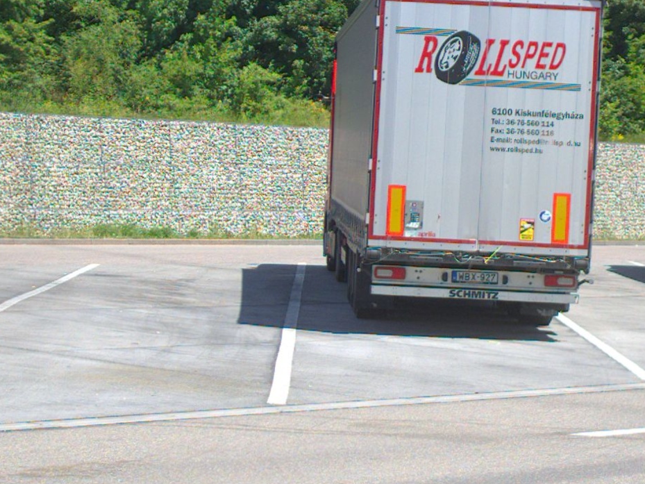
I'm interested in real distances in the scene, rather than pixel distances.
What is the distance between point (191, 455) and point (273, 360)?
8062 millimetres

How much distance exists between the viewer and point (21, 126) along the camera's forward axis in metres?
50.0

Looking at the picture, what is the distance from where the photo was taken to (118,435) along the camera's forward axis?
643 inches

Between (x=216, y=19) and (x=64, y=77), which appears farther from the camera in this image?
(x=216, y=19)

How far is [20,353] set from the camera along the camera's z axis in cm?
2256

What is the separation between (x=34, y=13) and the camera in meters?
53.2

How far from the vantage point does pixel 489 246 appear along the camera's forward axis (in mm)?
26832

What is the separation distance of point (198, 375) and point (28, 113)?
97.5ft

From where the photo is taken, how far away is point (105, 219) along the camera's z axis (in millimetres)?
51137

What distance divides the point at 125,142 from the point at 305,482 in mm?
38941

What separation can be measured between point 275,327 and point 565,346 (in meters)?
3.29

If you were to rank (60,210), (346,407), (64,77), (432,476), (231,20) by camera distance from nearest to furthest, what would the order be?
1. (432,476)
2. (346,407)
3. (60,210)
4. (64,77)
5. (231,20)

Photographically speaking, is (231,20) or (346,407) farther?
(231,20)

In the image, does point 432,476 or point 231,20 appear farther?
point 231,20

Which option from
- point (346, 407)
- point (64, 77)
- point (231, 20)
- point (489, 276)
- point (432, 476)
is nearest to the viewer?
point (432, 476)

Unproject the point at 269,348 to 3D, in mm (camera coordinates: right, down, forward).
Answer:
(-545, 1082, 24228)

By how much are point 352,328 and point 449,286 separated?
7.73 ft

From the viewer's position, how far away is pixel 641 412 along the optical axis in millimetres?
18775

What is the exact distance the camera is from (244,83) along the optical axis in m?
58.1

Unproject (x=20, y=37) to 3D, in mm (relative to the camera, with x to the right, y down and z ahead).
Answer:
(-6659, -4482, 52513)

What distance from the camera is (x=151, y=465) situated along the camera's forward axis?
559 inches

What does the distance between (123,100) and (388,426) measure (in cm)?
3732

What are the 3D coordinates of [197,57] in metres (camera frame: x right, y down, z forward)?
(-2.98, -4.37, 56.83)
